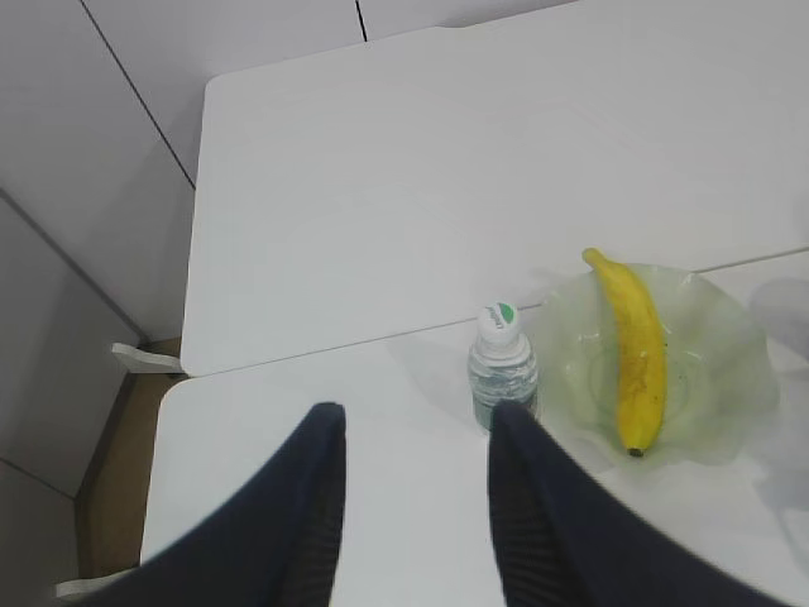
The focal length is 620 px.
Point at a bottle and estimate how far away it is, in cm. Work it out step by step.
Pixel: (502, 368)
Opposite edges: (468, 369), (535, 359)
Size in pixels = sqrt((535 - 468)^2 + (369 - 359)^2) = 68 px
True size: about 5.7 cm
Distance = focal length * true size / size in pixels = 620 * 5.7 / 68 = 52.0 cm
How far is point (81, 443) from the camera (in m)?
1.39
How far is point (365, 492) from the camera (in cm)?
59.2
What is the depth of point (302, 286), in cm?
76.7
